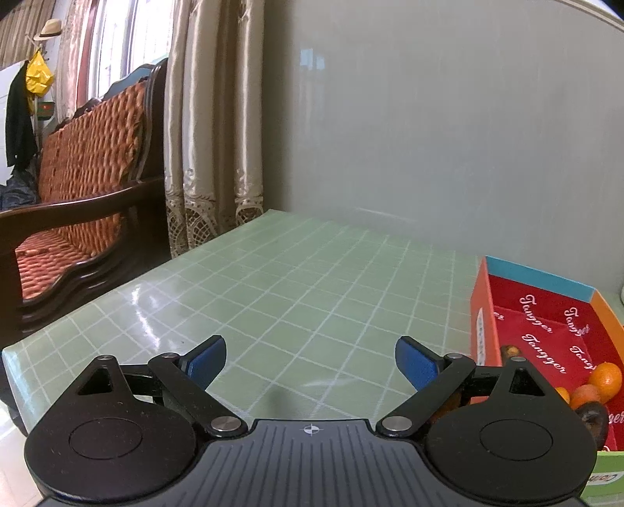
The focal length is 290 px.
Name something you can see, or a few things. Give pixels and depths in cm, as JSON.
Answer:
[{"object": "red-lined box", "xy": [546, 324], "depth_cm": 25.2}, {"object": "wooden bench", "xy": [78, 187], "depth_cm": 75.7}]

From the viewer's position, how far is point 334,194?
1.857 feet

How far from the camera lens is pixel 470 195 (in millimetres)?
439

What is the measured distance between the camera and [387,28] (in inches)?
14.96

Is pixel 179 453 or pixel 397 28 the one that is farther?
pixel 397 28

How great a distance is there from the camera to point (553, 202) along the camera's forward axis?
0.360m

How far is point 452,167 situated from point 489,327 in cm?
35.7

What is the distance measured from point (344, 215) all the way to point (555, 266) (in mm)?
431

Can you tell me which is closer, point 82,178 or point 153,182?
point 153,182

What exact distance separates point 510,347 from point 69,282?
750 millimetres

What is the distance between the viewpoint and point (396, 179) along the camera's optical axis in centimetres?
49.6

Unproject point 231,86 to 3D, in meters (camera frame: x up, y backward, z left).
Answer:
(0.376, -0.496, 0.164)

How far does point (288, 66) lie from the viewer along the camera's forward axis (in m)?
0.496

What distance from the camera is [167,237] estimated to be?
639 millimetres

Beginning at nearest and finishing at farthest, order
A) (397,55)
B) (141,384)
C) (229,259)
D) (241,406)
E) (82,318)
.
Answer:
1. (141,384)
2. (241,406)
3. (82,318)
4. (229,259)
5. (397,55)

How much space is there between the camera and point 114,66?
3.548ft

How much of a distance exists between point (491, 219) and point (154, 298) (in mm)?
518

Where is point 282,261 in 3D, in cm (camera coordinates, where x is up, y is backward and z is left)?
(1.1, -37.1, 3.6)
